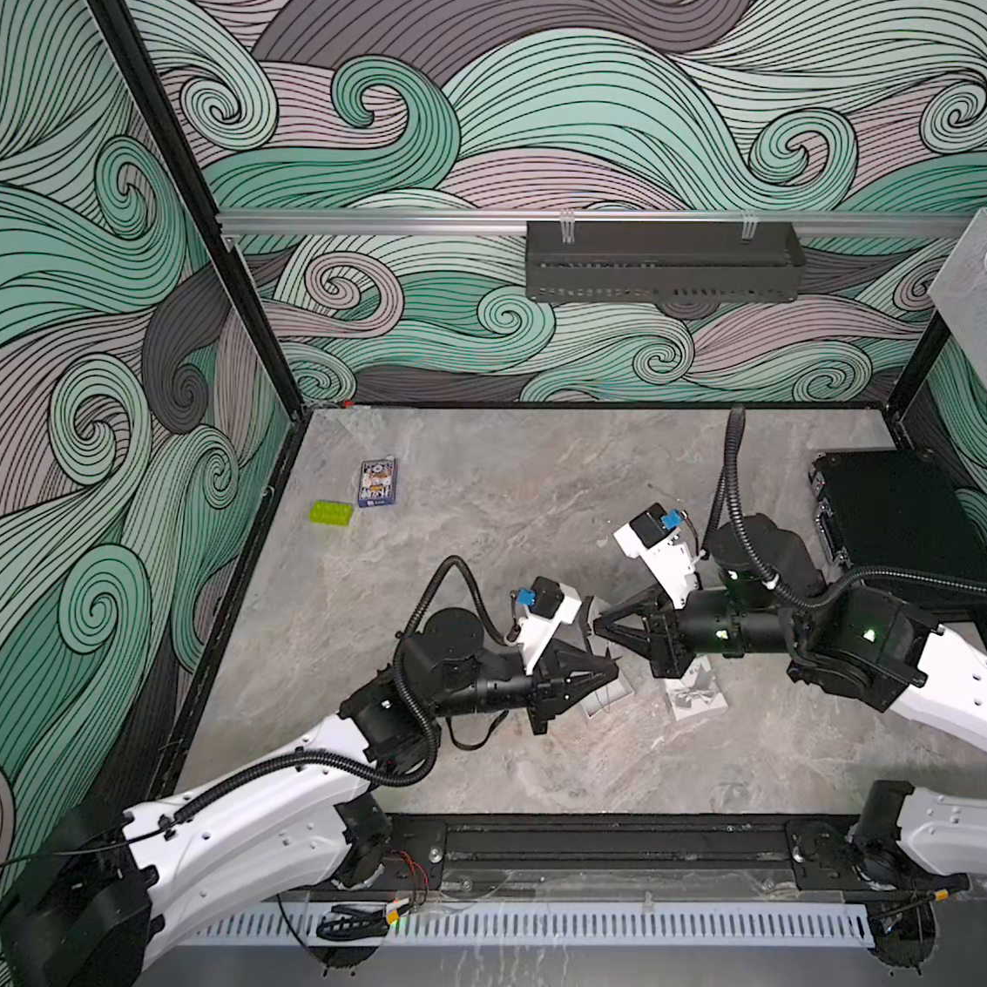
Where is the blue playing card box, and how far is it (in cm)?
(377, 476), 110.5 cm
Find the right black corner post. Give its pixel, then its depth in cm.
(915, 368), 118.8 cm
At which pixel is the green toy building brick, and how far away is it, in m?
(321, 513), 1.054 m
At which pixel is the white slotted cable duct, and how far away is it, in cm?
(273, 924), 70.9 cm
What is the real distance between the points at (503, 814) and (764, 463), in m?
0.71
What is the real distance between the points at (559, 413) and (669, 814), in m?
0.70
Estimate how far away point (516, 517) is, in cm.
107.1
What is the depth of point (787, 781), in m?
0.81
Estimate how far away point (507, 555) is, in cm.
102.5
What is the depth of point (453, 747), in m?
0.65
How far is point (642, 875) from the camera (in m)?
0.74
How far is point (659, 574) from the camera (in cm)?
58.4
